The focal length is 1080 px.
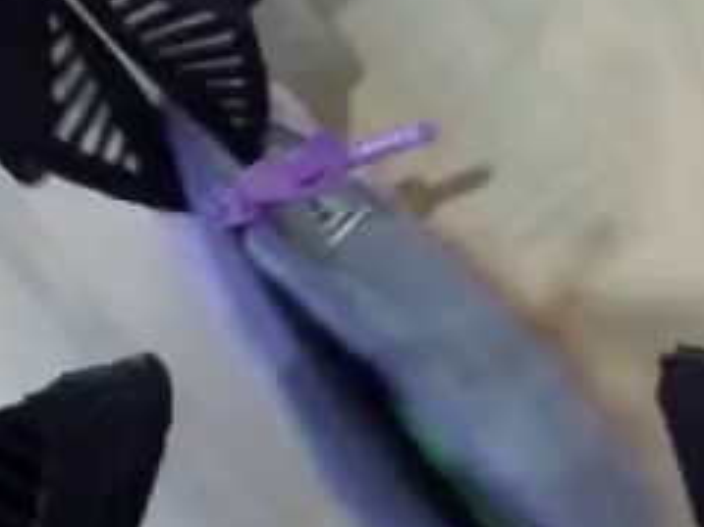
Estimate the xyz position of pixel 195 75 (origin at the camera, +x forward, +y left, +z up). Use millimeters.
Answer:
(318, 45, 55)

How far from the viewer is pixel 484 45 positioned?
15.57 inches

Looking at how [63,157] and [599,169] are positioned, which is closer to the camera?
[63,157]

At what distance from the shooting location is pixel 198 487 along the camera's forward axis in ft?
1.355

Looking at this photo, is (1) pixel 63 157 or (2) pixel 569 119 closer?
(1) pixel 63 157

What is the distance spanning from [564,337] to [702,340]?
0.159 ft

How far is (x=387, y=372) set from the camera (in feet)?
1.006

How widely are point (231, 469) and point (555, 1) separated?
0.212 meters

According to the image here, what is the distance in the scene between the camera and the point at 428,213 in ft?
1.304

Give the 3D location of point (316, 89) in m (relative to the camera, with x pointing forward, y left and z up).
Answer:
(0.407, 0.013, 0.065)

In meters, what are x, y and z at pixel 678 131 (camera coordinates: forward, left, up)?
(0.381, -0.117, 0.047)

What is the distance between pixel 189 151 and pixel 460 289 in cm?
9.3

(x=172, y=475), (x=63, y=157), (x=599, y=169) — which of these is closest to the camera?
(x=63, y=157)

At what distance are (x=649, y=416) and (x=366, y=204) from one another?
12.9 centimetres

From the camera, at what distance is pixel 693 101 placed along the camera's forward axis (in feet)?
1.247

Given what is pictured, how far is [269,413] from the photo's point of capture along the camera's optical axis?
0.408 metres

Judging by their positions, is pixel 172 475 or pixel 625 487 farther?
pixel 172 475

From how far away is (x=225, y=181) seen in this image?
12.54 inches

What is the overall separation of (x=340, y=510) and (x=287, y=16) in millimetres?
187

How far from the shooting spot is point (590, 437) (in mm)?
318

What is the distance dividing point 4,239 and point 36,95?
14.7cm

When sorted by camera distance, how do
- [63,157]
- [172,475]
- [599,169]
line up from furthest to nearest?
[172,475], [599,169], [63,157]

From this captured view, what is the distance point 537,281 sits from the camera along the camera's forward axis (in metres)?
0.388
